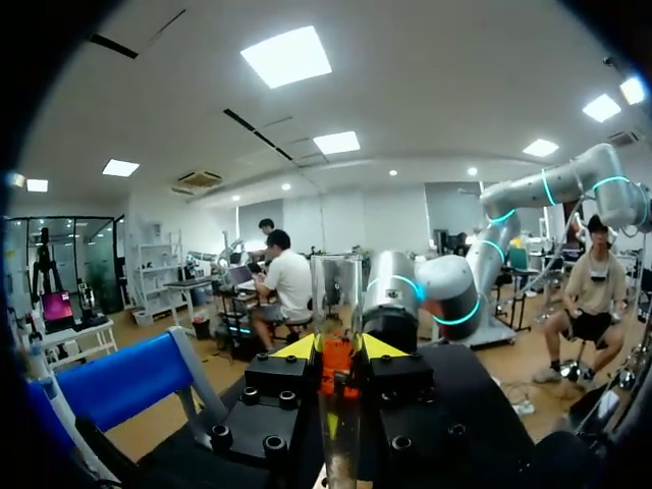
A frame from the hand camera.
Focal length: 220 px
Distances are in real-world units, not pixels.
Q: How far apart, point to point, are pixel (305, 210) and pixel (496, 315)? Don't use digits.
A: Sixteen feet
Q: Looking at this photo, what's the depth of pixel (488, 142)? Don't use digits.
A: Eight feet
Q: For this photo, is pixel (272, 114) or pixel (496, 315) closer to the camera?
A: Pixel (272, 114)
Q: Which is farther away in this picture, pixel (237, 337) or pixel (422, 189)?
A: Pixel (422, 189)
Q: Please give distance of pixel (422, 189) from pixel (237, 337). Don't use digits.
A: Sixteen feet
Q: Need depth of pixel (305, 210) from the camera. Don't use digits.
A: Eighteen feet
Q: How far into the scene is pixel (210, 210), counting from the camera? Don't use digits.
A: Seventeen feet
